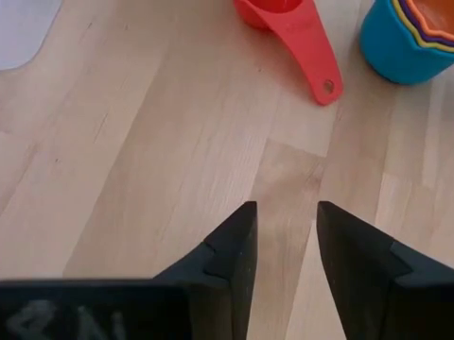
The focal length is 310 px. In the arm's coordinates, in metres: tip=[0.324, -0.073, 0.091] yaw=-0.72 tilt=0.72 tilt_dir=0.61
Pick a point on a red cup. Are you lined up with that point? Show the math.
Red cup: pixel (287, 23)
Going straight down, the gripper lands at: (244, 245)
Error right in the image ≈ 0.025 m
Error up in the image ≈ 0.159 m
Image right, in the arm's axes = (cos(yaw), sin(yaw)) = (cos(-0.72), sin(-0.72)) = (0.752, -0.659)
Image up, in the arm's axes = (-sin(yaw), cos(yaw)) = (0.659, 0.752)
Move = error right * image right + error up * image up = 0.025 * (0.752, -0.659) + 0.159 * (0.659, 0.752) = (0.124, 0.103) m
New position = tip + move = (0.324, -0.073) + (0.124, 0.103) = (0.448, 0.030) m
Distance to move = sqrt(0.124^2 + 0.103^2) = 0.161 m
Lined up (within 0.02 m)? 0.161 >= 0.02, so no
